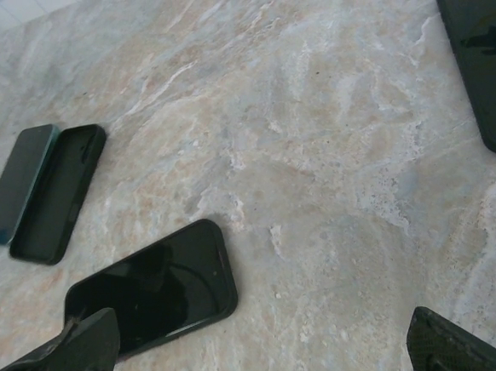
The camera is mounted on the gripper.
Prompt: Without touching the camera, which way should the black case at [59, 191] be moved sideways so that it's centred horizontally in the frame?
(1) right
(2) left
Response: (1)

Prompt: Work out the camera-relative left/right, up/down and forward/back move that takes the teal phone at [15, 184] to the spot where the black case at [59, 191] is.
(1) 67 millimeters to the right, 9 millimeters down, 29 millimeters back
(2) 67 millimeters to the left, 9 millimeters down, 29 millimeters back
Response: (1)

